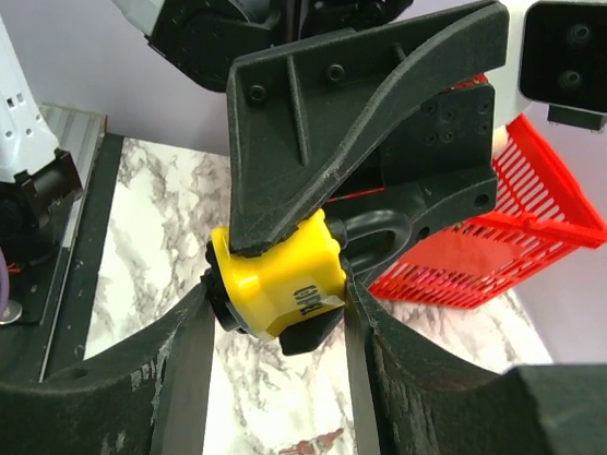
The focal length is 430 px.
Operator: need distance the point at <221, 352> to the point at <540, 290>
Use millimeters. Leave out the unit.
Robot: 583
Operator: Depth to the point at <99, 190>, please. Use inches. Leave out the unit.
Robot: 23.9
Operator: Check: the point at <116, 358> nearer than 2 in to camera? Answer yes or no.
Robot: No
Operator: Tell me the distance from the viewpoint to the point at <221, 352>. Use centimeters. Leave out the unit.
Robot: 50.9
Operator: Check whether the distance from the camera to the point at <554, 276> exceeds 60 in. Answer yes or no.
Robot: No
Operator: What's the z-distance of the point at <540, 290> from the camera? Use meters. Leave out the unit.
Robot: 0.763
